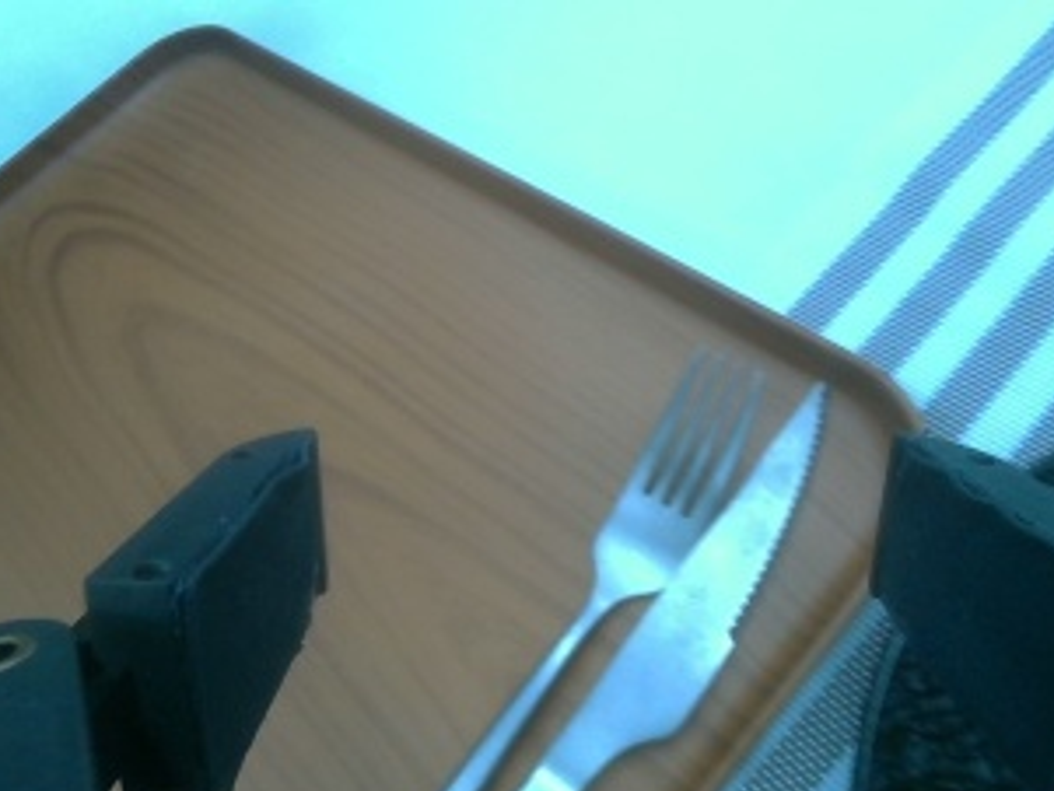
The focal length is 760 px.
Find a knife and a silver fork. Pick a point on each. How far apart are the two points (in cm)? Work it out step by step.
Knife: pixel (667, 666), depth ≈ 17.4 cm
Silver fork: pixel (674, 491), depth ≈ 19.6 cm
Offset across the image ≈ 3.8 cm
Depth offset = 19.6 - 17.4 = 2.2 cm
Total distance = √(offset across the image² + depth offset²) = √(3.8² + 2.2²) = 4.4 cm
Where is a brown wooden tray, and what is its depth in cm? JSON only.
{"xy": [236, 271], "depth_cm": 27.8}
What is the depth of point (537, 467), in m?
0.21
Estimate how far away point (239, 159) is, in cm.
30.8
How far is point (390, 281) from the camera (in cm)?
25.7
